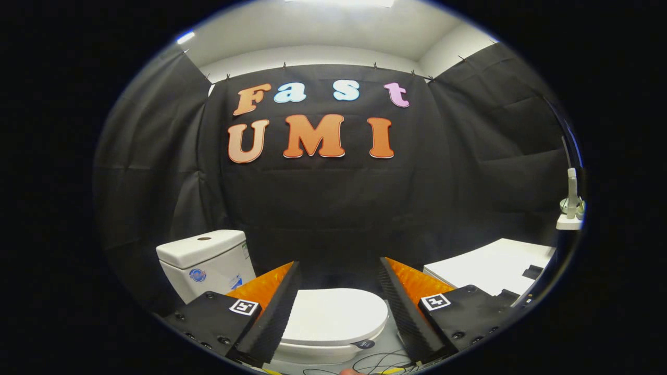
Q: distance camera the point at (378, 229)
Answer in a sentence.
A: The depth of the point at (378, 229) is 111.6 centimeters.
Q: How far apart, point to point, are the point at (261, 100) and the point at (402, 251)? Answer in a sentence.
A: In the real scene, the point at (261, 100) and the point at (402, 251) are separated by 169.5 centimeters, point to point.
Q: Between the point at (378, 229) and the point at (457, 238), how far is it? Answer in a sentence.
A: The distance separating the point at (457, 238) and the point at (378, 229) is roughly 73.7 centimeters.
Q: Please give distance of the point at (213, 213) from the point at (240, 200). Answer in a sentence.
A: The point at (213, 213) and the point at (240, 200) sit about 30.8 centimeters from each other.
Q: the depth at the point at (213, 213)? Answer in a sentence.
A: The point at (213, 213) sits 105.1 centimeters from the camera.
Q: What distance separates the point at (402, 251) from the camera? Answer in a sentence.
A: The distance between the camera and the point at (402, 251) comes out to 112.9 centimeters.
